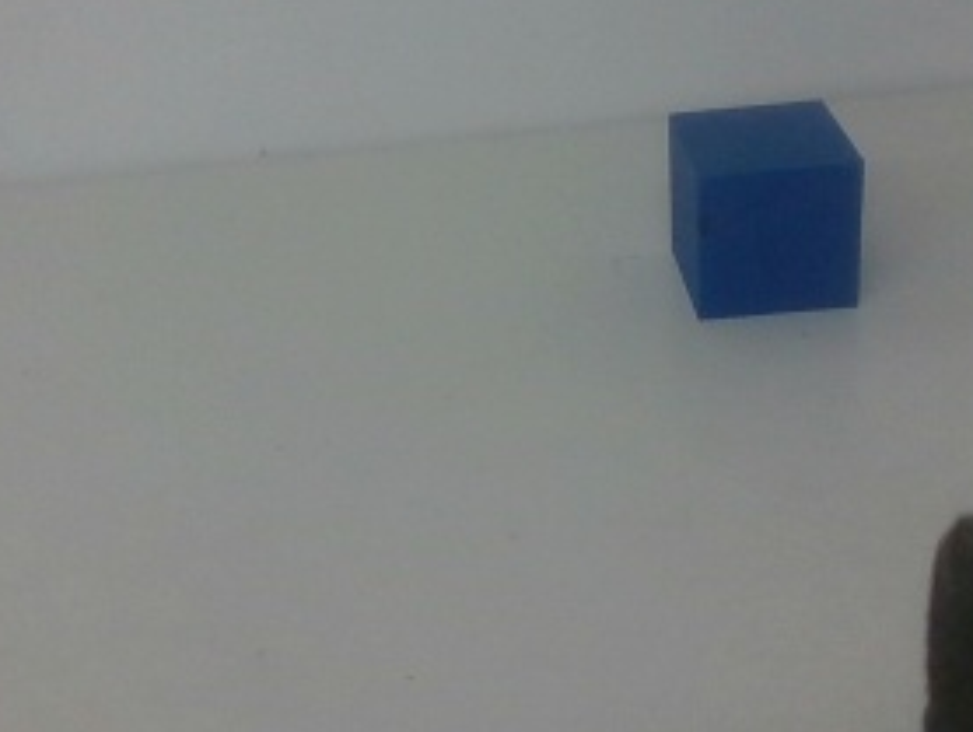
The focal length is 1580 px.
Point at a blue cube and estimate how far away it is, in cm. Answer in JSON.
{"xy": [761, 208], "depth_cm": 47.8}
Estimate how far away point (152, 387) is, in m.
0.492
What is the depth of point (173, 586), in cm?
40.3
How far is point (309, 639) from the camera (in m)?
0.380
